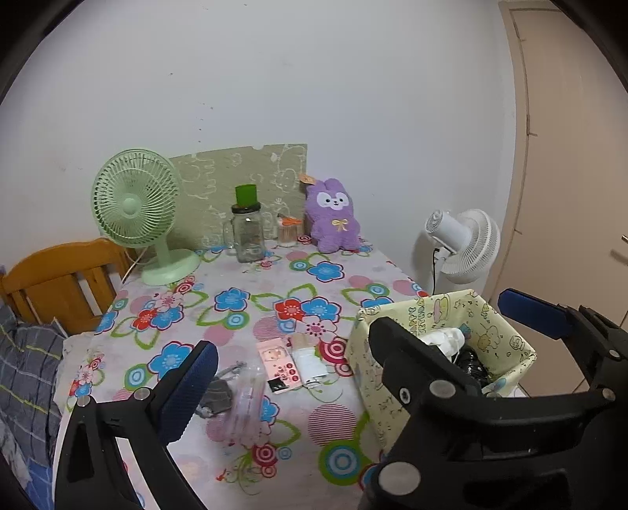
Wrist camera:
> Is the gap between the camera and pixel (316, 444) smaller than 34cm?
yep
> depth from camera for pixel (169, 224)
Use a full sentence.
Along the camera's viewing axis, pixel (169, 224) is 43.8cm out.
> For this image, determine the depth of pixel (348, 170). Use a full sentence.
The depth at pixel (348, 170) is 69.4cm.
> depth of pixel (227, 139)
Use a full sentence.
The camera is separated from pixel (227, 139) by 55.0cm.
